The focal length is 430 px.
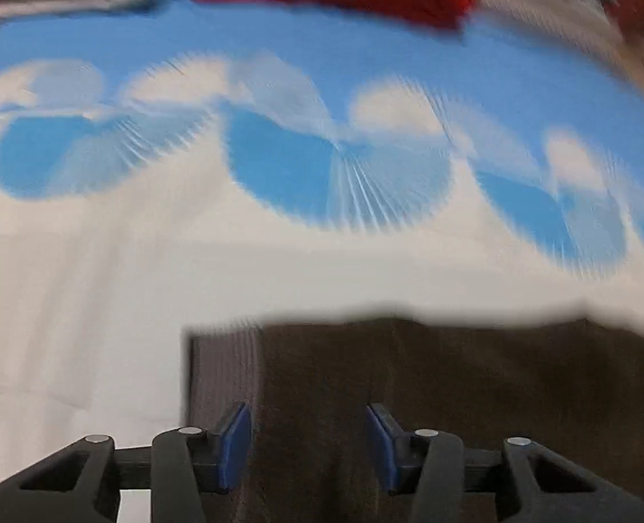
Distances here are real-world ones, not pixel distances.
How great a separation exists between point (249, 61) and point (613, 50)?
140.7 cm

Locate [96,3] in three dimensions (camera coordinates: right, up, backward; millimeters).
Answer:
(-410, 494, -604)

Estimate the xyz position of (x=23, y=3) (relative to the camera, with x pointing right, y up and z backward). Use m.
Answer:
(-0.588, 0.545, -0.577)

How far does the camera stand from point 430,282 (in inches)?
15.31

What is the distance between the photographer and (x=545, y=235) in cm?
47.1

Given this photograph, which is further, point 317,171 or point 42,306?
point 317,171

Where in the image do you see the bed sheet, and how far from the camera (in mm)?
(6, 340), 264 mm

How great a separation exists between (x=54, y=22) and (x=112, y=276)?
2.124 feet

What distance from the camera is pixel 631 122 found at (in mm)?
818

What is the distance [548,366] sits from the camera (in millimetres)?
306

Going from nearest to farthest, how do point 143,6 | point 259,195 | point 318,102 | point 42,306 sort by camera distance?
point 42,306, point 259,195, point 318,102, point 143,6

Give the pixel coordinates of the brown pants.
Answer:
(520,403)

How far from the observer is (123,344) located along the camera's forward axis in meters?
0.292

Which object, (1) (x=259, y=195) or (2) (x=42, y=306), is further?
(1) (x=259, y=195)

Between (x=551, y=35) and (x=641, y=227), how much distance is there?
0.863 metres

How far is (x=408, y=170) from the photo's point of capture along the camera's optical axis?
0.483 meters

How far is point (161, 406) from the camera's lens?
27.1 cm

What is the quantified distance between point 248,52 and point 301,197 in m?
0.317

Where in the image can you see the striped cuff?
(221, 368)

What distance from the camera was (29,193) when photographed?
1.178 ft
